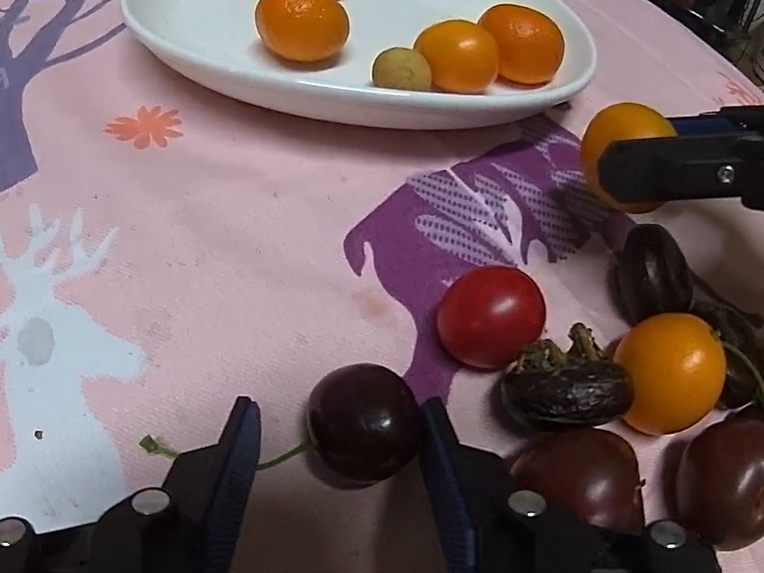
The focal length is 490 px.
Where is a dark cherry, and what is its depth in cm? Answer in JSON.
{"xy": [363, 412], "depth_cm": 10.9}
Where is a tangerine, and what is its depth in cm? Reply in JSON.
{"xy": [302, 24], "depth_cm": 18.3}
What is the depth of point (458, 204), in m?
0.18
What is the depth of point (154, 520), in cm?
7.1
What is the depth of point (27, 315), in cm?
13.4
